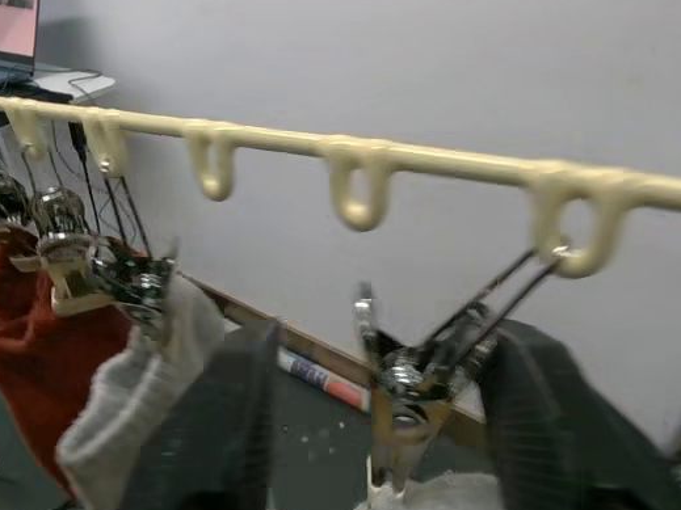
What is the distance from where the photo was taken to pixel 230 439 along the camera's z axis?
6.4 cm

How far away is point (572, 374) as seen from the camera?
0.08 meters

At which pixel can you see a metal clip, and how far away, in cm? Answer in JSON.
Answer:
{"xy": [403, 403], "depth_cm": 9.5}

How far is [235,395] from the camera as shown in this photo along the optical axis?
7.2 cm

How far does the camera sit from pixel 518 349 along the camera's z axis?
83 mm

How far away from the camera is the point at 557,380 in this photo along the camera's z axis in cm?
7.6

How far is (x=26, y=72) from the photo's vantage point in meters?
0.98
